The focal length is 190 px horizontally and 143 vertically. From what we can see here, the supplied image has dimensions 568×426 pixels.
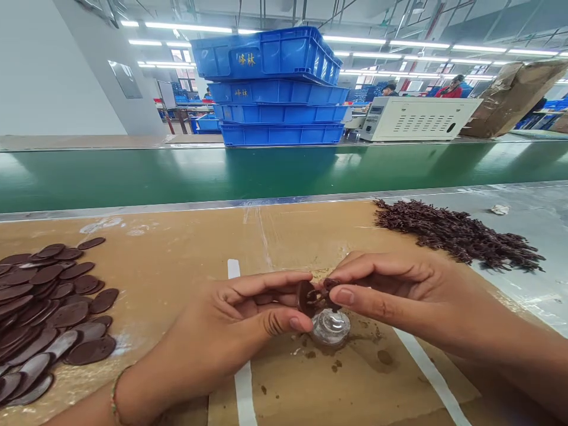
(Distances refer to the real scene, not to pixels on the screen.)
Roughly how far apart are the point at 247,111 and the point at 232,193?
22.65 inches

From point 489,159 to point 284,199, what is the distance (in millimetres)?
2097

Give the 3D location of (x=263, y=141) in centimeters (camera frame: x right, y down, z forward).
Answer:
(-10.2, -45.5, 89.0)

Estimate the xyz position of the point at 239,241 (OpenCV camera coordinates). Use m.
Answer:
(-0.076, 0.063, 0.305)

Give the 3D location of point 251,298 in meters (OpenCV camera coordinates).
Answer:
(-0.029, 0.100, 0.161)

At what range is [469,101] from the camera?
3.370ft

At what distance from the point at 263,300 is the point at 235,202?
0.30 metres

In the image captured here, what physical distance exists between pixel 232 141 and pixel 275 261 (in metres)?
0.83

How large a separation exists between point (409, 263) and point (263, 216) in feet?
0.90

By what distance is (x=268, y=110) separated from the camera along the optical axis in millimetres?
766

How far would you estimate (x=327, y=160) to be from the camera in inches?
42.33

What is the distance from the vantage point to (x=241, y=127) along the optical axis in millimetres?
817

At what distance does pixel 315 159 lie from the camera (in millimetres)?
1008

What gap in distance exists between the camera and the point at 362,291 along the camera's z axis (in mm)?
121

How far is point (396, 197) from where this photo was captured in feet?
1.58

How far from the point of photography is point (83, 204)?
119.8cm

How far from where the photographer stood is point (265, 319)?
0.422ft
